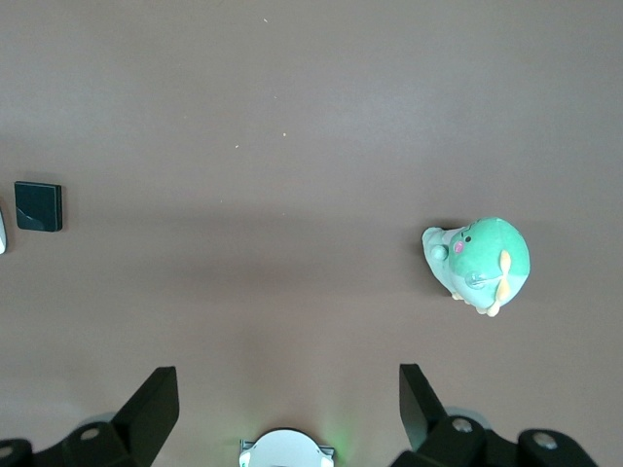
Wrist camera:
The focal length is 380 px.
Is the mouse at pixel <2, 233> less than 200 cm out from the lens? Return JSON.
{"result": true}
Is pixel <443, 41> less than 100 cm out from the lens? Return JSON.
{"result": true}
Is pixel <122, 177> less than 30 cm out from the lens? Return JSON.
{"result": false}
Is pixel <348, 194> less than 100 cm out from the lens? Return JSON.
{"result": true}
